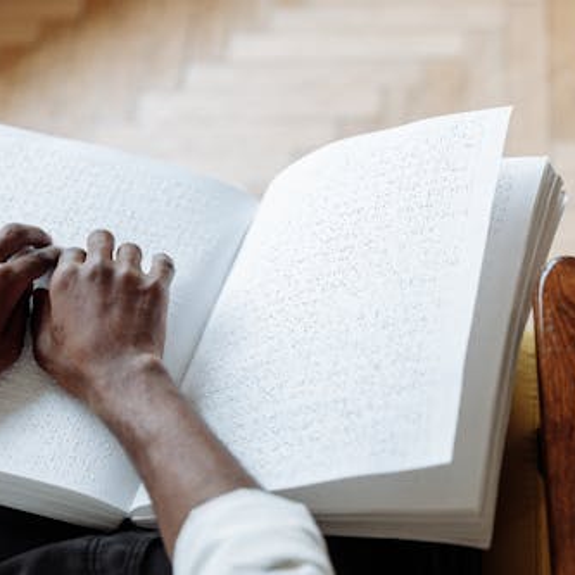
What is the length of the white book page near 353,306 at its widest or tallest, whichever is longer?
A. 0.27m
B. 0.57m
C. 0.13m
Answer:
A
